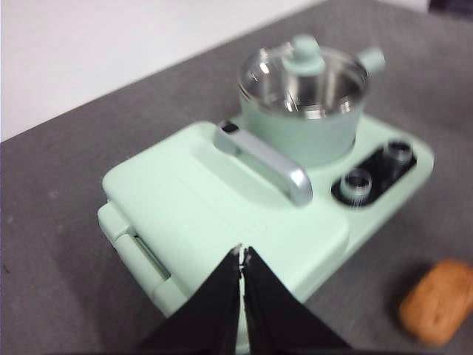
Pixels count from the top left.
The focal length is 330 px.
> In the left-right direction, how far is the chrome handle seen at (232, 140) from the fingers? (in centimetres) Answer in a sentence.
The TCP must translate sideways to align with the chrome handle seen at (232, 140), by 1.2cm to the left.
> How far is the chrome handle seen at (232, 140) beyond where the jaws currently end, along the gripper axis? (in centimetres) Answer in a sentence.
For the fingertips to be even with the chrome handle seen at (232, 140), the arm must advance 25.9cm.
